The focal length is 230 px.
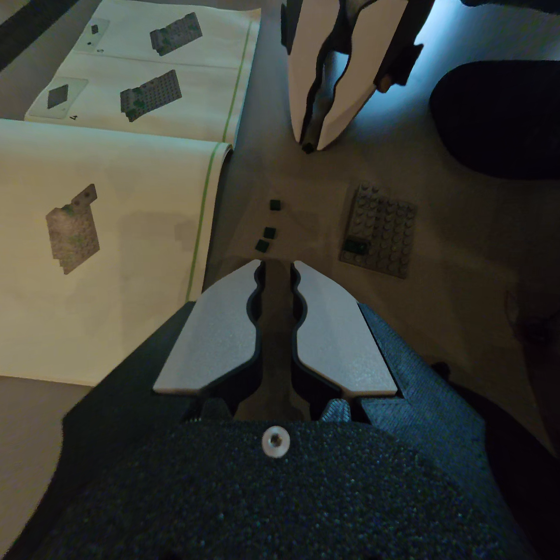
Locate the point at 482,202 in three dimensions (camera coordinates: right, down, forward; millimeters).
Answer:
(167, -64, 194)

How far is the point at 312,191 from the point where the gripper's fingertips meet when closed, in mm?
85

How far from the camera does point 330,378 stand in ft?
0.217

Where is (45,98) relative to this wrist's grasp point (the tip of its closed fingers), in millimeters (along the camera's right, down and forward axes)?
(-206, -152, 64)

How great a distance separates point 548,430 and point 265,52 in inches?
15.25

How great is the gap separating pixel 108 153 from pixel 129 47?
0.524ft

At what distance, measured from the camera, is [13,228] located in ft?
0.516

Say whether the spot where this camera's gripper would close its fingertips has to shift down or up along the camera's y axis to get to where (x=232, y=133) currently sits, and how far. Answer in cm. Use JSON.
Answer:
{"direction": "up", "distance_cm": 11.8}

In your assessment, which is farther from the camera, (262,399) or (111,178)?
(111,178)

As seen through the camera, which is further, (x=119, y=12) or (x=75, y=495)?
(x=119, y=12)

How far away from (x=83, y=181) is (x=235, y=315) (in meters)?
0.165

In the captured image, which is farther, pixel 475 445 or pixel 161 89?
pixel 161 89

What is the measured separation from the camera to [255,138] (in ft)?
0.683

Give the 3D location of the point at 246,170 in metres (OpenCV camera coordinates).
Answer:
(-0.028, -0.092, 0.197)

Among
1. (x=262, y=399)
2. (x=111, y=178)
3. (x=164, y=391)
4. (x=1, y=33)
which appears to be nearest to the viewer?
(x=164, y=391)

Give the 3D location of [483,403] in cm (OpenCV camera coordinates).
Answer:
(11.8, 7.2, 13.6)

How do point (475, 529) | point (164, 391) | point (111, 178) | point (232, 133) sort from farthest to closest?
point (232, 133) > point (111, 178) > point (164, 391) > point (475, 529)

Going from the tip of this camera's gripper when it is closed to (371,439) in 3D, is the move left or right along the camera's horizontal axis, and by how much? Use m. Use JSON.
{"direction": "right", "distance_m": 0.021}

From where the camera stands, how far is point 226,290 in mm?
100

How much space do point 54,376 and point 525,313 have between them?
31.1 cm

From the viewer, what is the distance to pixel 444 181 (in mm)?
200

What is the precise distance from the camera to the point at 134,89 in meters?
0.218

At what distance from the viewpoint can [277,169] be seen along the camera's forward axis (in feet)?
0.651

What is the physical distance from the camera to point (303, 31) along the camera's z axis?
0.164 metres

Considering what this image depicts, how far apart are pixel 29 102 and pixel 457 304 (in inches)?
15.61

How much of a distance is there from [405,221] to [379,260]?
4.3 centimetres

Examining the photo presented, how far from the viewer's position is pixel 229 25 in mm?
254
